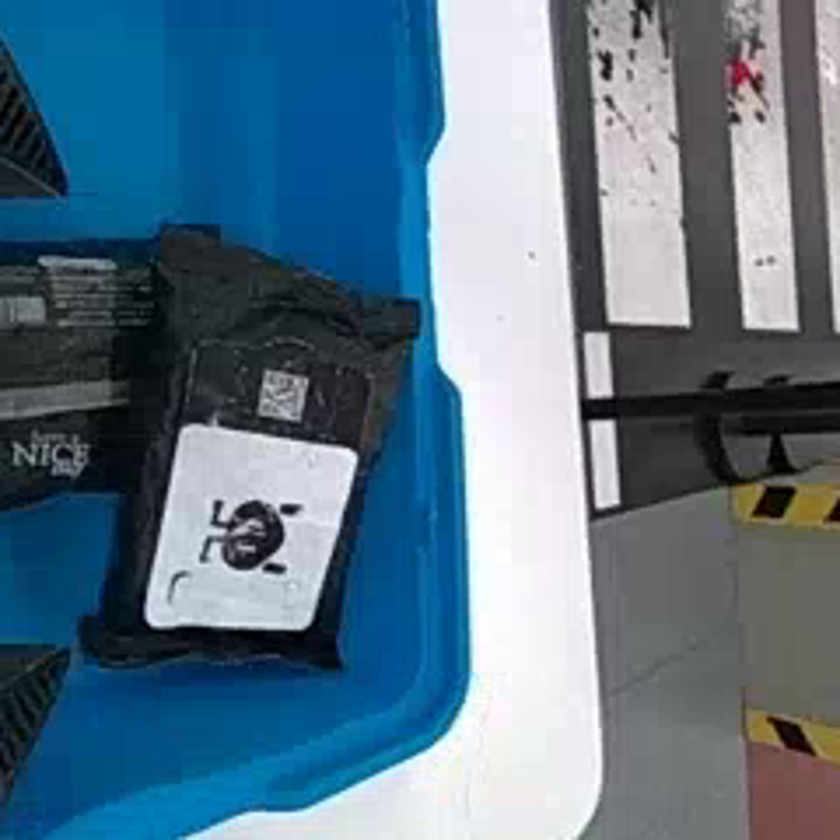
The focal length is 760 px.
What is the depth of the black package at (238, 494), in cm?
24.0
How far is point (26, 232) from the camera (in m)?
0.239
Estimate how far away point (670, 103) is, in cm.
201.5
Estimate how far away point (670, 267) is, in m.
1.979
